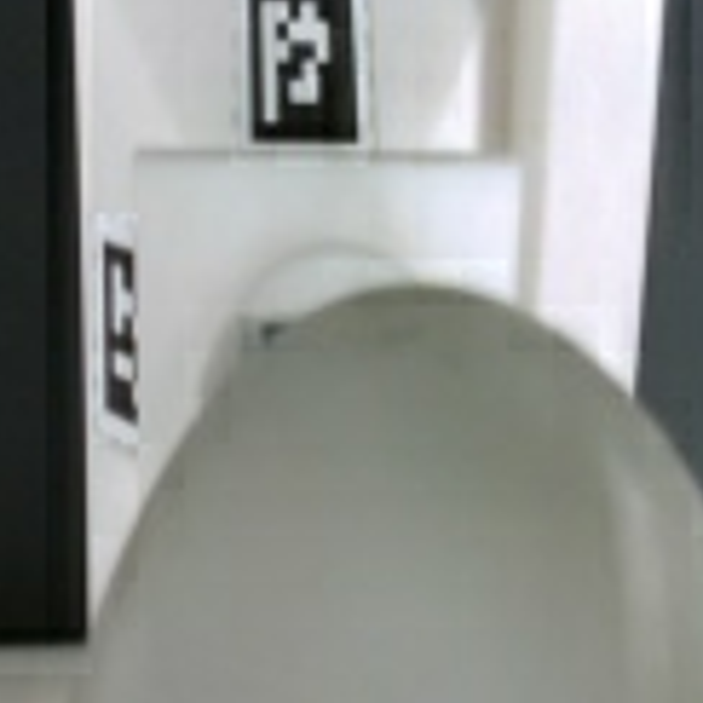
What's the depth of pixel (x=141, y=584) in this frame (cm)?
7.1 cm
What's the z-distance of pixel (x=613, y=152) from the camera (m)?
0.168 m
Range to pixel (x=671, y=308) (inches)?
8.2 in
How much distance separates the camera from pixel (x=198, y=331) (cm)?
12.8 cm
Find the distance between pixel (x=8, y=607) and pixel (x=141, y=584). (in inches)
5.5 in
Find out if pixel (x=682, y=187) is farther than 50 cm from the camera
No
